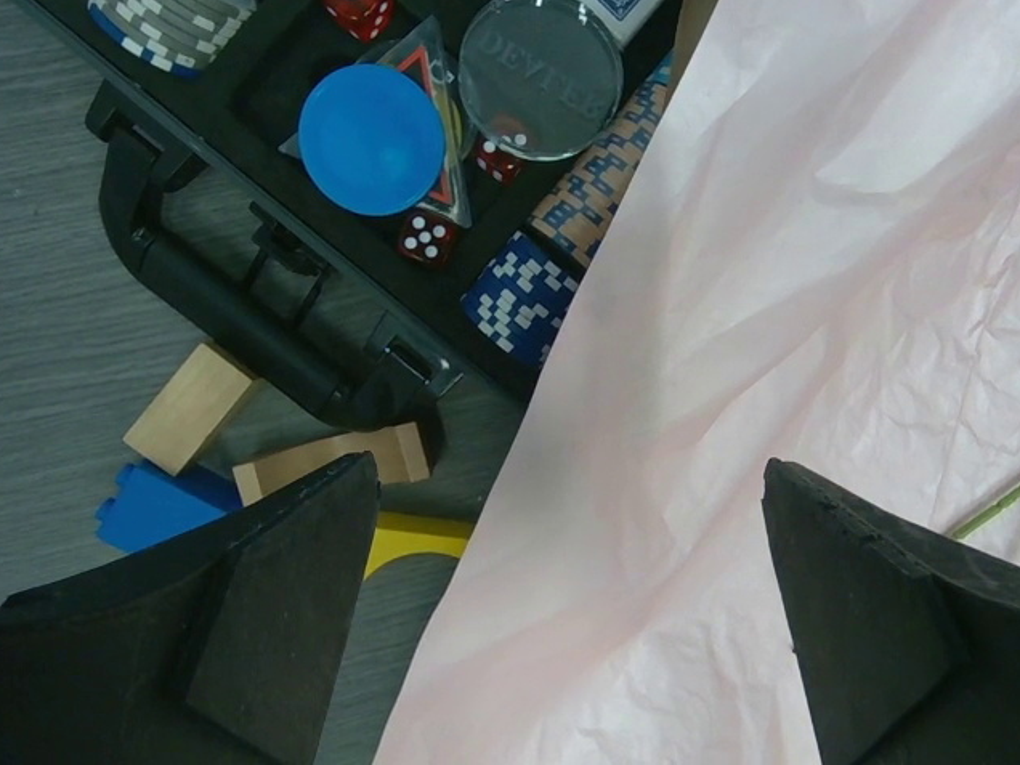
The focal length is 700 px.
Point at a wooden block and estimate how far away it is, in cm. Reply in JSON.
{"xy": [204, 395], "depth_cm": 27.1}
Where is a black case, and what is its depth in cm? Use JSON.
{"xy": [177, 124], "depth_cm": 23.4}
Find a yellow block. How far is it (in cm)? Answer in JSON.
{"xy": [408, 536], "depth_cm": 29.0}
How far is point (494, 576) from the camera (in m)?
0.21
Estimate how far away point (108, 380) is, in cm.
28.8
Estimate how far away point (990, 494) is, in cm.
34.8
